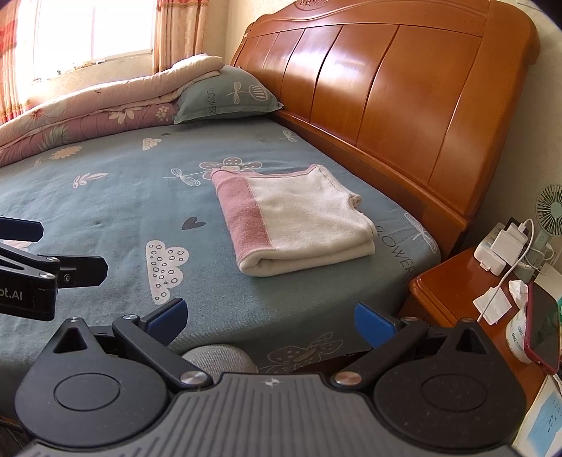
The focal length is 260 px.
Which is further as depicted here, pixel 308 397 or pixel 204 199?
pixel 204 199

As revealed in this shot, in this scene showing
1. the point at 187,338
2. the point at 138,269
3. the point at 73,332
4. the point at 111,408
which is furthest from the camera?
the point at 138,269

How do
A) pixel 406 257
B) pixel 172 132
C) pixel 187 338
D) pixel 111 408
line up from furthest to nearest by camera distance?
pixel 172 132
pixel 406 257
pixel 187 338
pixel 111 408

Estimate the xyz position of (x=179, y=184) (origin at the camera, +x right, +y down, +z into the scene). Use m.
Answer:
(-0.206, -0.125, 0.547)

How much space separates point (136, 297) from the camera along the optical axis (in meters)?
0.31

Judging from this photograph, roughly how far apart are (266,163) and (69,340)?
63.3 cm

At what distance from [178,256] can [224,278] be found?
0.09m

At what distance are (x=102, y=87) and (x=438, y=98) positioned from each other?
1.19m

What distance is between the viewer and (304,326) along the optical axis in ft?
1.06

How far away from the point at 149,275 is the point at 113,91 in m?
0.95

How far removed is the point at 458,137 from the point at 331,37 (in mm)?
601

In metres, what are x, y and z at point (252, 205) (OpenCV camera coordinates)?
(-0.030, -0.054, 0.394)

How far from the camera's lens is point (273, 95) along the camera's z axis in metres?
1.02

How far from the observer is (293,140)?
0.84 metres

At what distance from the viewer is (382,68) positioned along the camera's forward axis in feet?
1.69

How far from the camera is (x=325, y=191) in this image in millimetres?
465

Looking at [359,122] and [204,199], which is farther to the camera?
[359,122]

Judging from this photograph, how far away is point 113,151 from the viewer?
28.12 inches

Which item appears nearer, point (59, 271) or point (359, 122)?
point (59, 271)

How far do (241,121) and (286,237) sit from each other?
2.634ft

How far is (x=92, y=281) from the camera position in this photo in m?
0.13

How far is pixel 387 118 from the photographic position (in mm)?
531

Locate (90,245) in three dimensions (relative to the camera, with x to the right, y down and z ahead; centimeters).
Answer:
(-31.3, 0.8, 37.2)
